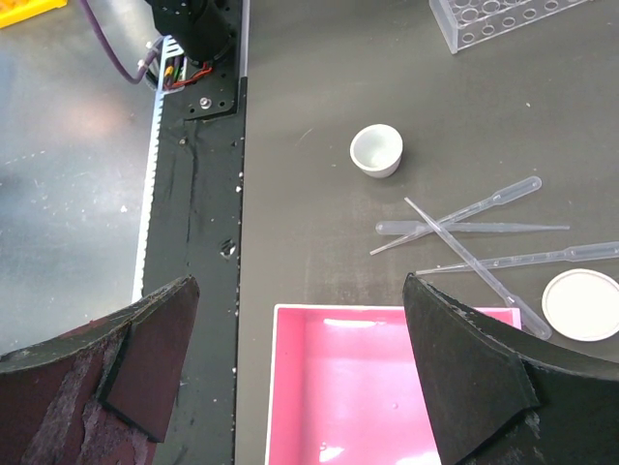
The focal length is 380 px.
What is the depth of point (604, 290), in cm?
27.3
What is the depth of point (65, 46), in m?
0.574
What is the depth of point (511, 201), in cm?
32.4
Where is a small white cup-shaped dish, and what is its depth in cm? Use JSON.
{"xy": [377, 145], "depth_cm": 35.3}
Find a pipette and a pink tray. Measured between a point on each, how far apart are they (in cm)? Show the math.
Pipette: pixel (532, 320), depth ≈ 29.6 cm
Pink tray: pixel (346, 406), depth ≈ 31.8 cm
Gap in the image plane ≈ 16.4 cm
Depth gap = 31.8 - 29.6 = 2.2 cm
Straight-line distance = sqrt(gap in the image plane^2 + depth gap^2) = sqrt(16.4^2 + 2.2^2) = 16.5 cm
